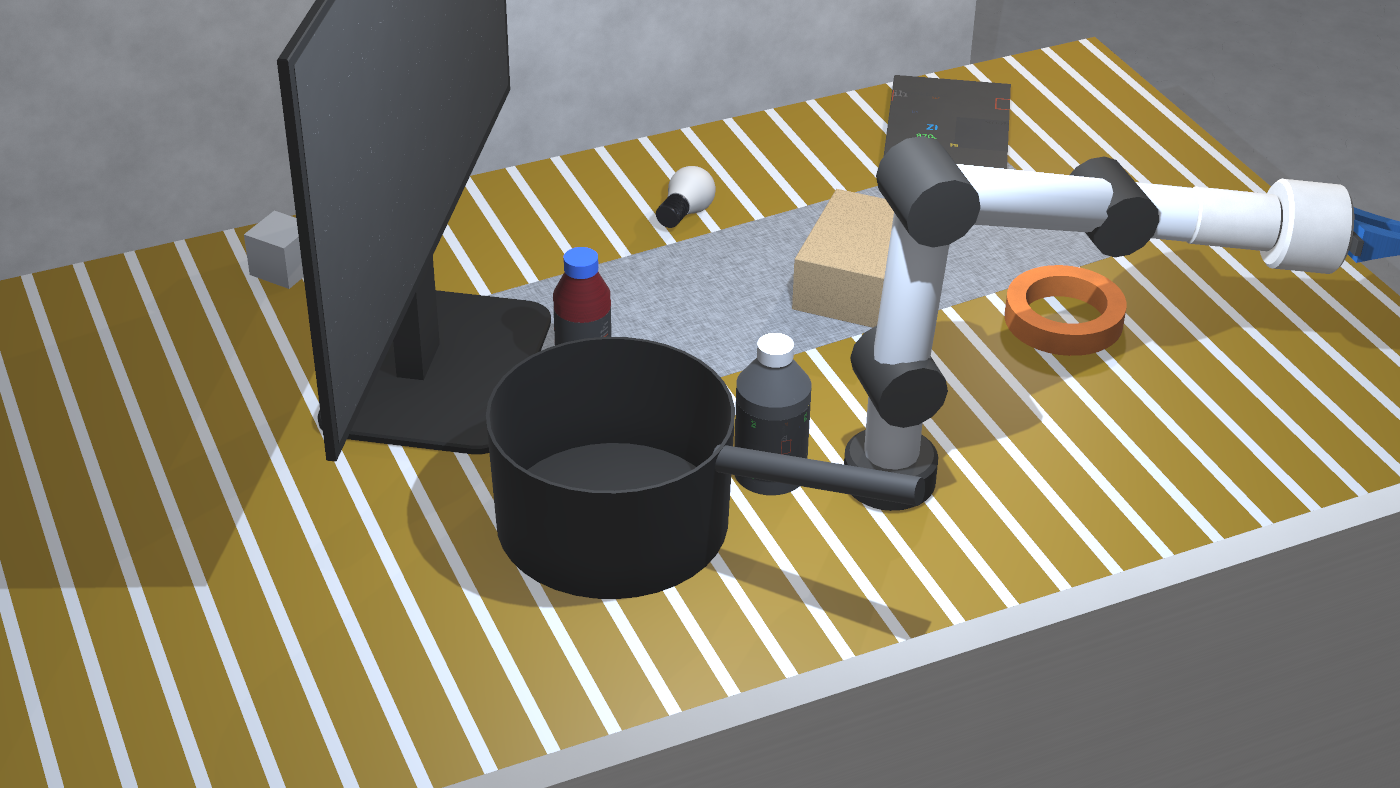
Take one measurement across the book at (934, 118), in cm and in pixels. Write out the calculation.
Real size ~ 12.5 cm
Edges: (889, 114), (1008, 126)
Size in pixels = sqrt((1008 - 889)**2 + (126 - 114)**2) = 120 px
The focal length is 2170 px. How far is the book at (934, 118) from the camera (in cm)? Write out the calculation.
Distance from the camera = focal length * real size / size in pixels = 2170 * 12.5 / 120 = 226.0 cm
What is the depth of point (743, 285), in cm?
207.9
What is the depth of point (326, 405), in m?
1.634
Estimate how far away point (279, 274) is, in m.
2.060
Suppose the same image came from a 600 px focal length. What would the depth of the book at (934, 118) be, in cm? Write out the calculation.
Distance from the camera = focal length * real size / size in pixels = 600 * 12.5 / 120 = 62.5 cm
